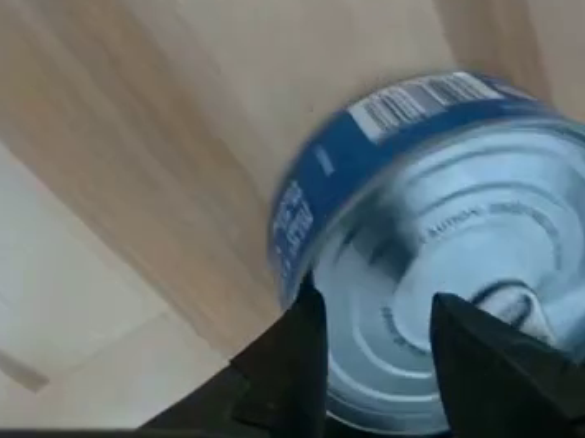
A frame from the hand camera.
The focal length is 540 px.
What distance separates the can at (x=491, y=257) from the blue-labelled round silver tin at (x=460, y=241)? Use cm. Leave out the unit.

1.0

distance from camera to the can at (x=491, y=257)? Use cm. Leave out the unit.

11.8

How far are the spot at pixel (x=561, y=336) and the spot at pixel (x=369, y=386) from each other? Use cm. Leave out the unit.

5.4

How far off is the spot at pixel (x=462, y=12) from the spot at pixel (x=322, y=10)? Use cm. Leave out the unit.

3.0

